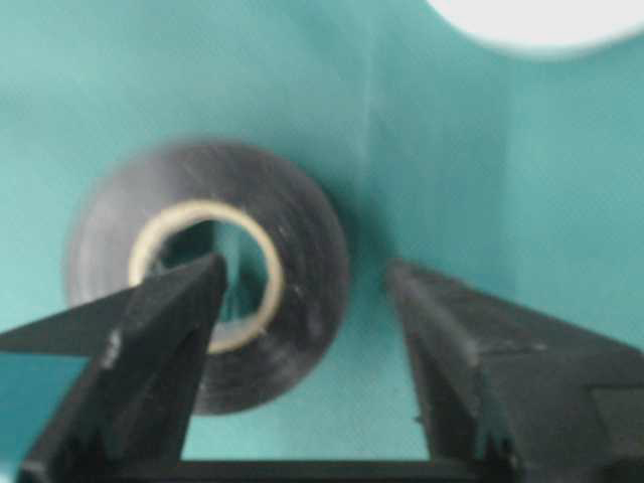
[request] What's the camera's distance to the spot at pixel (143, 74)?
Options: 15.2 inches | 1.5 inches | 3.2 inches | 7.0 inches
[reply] 7.0 inches
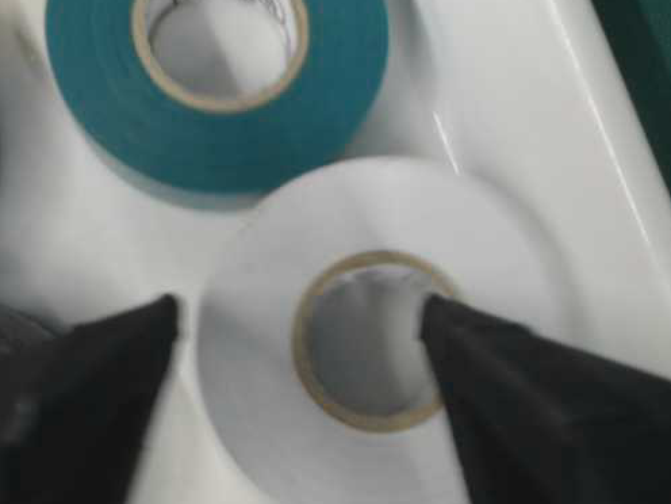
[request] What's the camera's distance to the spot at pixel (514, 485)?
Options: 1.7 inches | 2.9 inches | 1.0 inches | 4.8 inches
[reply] 4.8 inches
